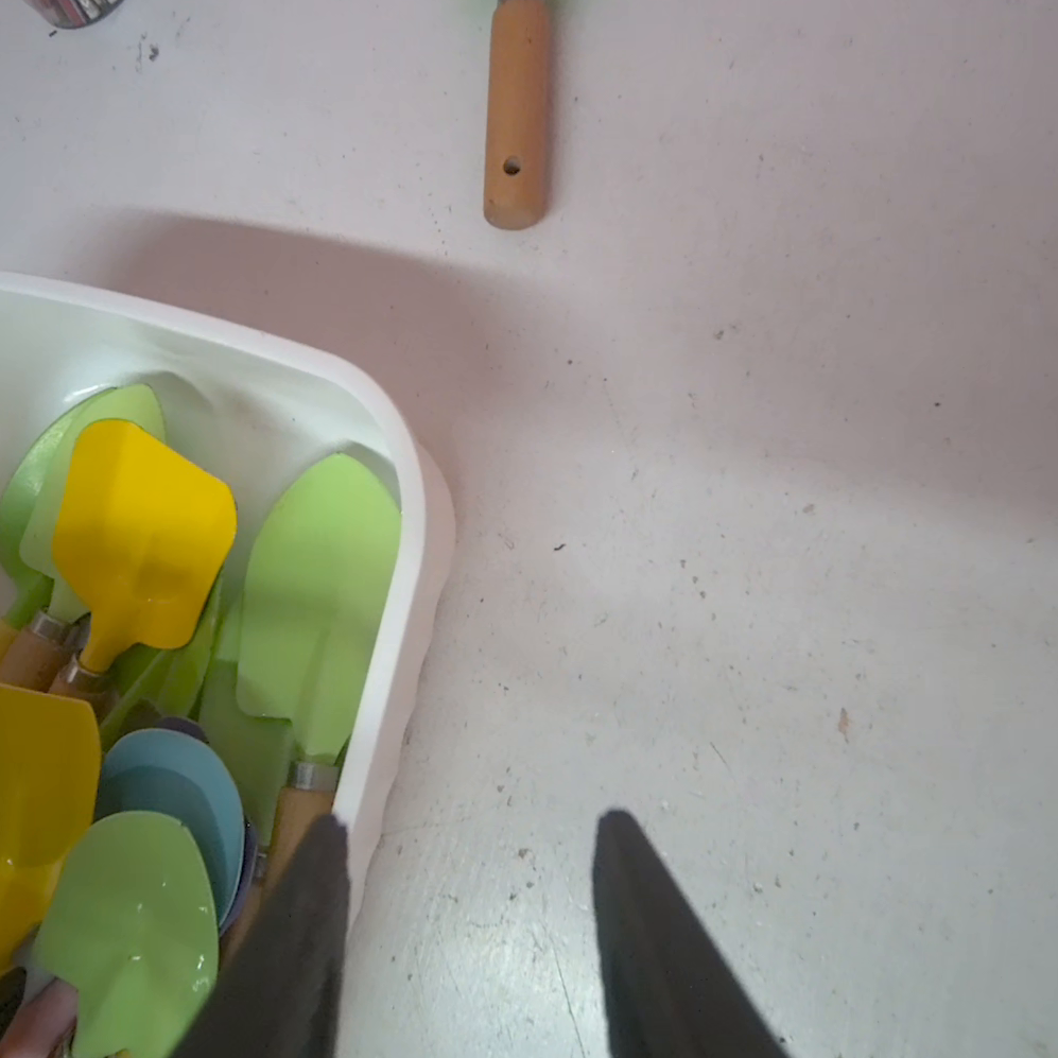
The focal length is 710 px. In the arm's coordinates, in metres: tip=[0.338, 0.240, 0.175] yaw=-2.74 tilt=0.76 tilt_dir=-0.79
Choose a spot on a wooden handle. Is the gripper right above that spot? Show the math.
Wooden handle: pixel (518, 66)
Going straight down, the gripper lands at: (623, 718)
Error right in the picture ~ -0.025 m
Error up in the picture ~ 0.222 m
Picture right, in the arm's axes = (cos(yaw), sin(yaw)) = (cos(-2.74), sin(-2.74)) = (-0.920, -0.391)
Picture up, in the arm's axes = (-sin(yaw), cos(yaw)) = (0.391, -0.920)
Move = error right * picture right + error up * picture up = -0.025 * (-0.920, -0.391) + 0.222 * (0.391, -0.920) = (0.110, -0.194) m
Target = tip + move = (0.338, 0.240) + (0.110, -0.194) = (0.448, 0.046) m
Length of the move = sqrt(0.110**2 + (-0.194)**2) = 0.223 m
Lined up (within 0.02 m)? 0.223 >= 0.02, so no
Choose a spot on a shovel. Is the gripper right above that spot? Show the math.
Shovel: pixel (9, 743)
Going straight down, the gripper lands at: (623, 718)
Error right in the picture ~ -0.212 m
Error up in the picture ~ -0.012 m
Picture right, in the arm's axes = (cos(yaw), sin(yaw)) = (cos(-2.74), sin(-2.74)) = (-0.920, -0.391)
Picture up, in the arm's axes = (-sin(yaw), cos(yaw)) = (0.391, -0.920)
Move = error right * picture right + error up * picture up = -0.212 * (-0.920, -0.391) + (-0.012) * (0.391, -0.920) = (0.190, 0.094) m
Target = tip + move = (0.338, 0.240) + (0.190, 0.094) = (0.528, 0.334) m
Length of the move = sqrt(0.190**2 + 0.094**2) = 0.212 m
Lined up (within 0.02 m)? 0.212 >= 0.02, so no
